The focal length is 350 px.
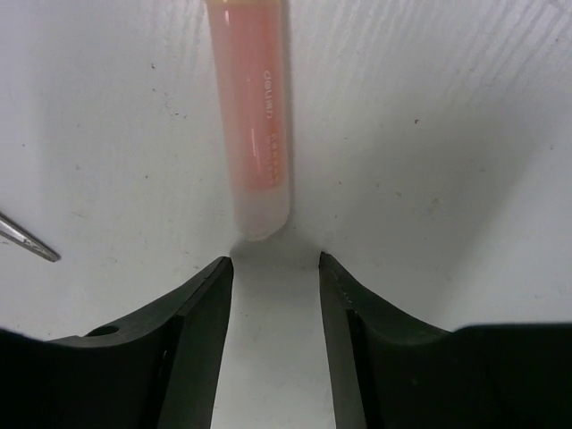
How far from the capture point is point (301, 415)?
0.205 metres

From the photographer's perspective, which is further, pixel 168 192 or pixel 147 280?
pixel 147 280

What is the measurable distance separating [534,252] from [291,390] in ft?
0.452

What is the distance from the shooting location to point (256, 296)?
0.536ft

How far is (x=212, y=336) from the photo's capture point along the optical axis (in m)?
0.106

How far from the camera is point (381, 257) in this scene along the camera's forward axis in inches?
5.73

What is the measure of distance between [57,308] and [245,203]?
5.36 inches

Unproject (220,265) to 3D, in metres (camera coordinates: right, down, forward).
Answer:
(-0.024, 0.018, 0.128)

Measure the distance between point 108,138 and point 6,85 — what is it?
0.039m

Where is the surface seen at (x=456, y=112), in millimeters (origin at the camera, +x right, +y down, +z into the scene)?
(55, -34, 115)

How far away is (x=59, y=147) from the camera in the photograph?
13.7 cm

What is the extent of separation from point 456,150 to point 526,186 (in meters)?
0.030

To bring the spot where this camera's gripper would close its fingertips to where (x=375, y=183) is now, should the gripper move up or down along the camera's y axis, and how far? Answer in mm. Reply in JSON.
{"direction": "up", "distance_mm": 31}

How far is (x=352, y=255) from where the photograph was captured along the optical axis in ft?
0.480

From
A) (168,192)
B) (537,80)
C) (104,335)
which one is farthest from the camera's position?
(168,192)

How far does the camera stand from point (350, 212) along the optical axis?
0.448 feet

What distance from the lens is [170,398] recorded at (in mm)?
68

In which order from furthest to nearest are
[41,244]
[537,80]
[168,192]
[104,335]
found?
[41,244] → [168,192] → [537,80] → [104,335]

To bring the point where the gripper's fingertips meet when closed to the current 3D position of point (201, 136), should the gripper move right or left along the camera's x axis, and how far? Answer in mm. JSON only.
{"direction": "left", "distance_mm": 26}

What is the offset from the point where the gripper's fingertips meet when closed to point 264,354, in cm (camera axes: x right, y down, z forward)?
(-0.7, 5.2, 3.3)

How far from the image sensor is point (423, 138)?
0.393ft

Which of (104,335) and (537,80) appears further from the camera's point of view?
(537,80)

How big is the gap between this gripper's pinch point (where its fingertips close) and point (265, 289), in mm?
18

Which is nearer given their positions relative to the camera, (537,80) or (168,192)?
(537,80)

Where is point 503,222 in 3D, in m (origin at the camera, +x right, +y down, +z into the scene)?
(0.081, 0.002, 0.131)

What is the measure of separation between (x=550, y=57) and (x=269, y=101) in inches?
3.34

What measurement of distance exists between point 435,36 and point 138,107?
101mm
